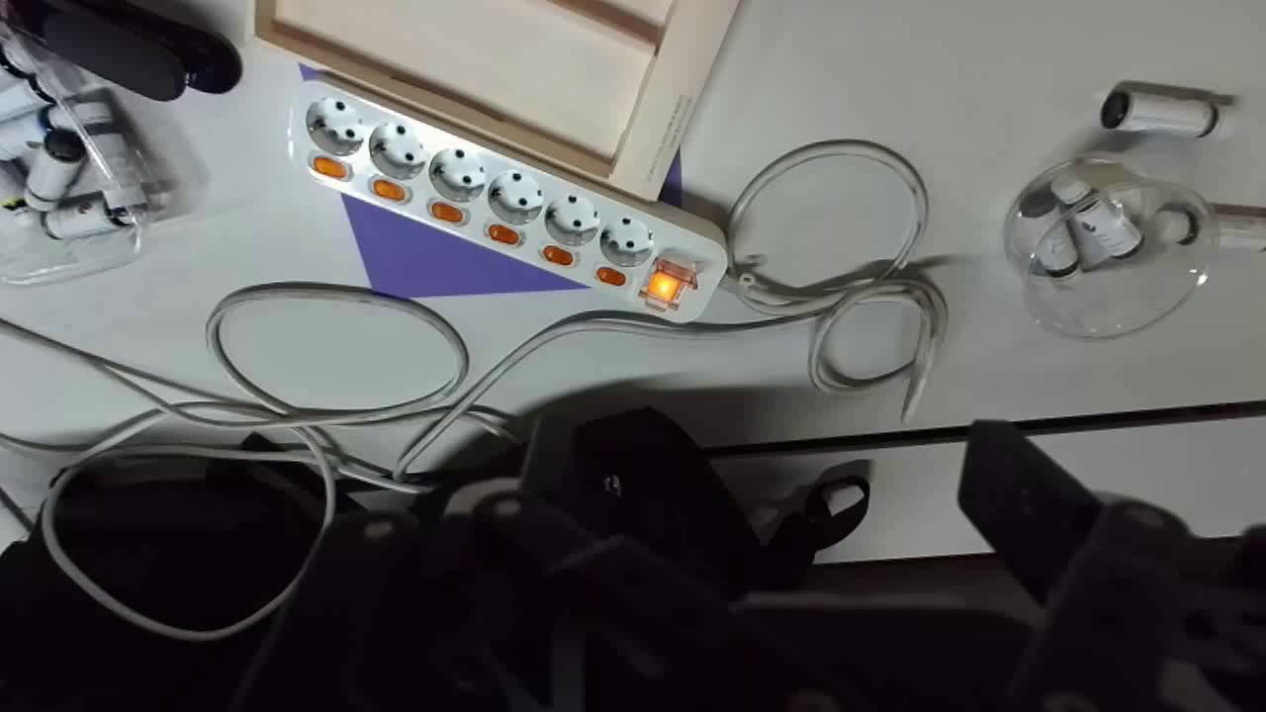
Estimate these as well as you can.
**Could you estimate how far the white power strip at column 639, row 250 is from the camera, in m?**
0.541 m

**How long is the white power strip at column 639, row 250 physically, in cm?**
31.5 cm

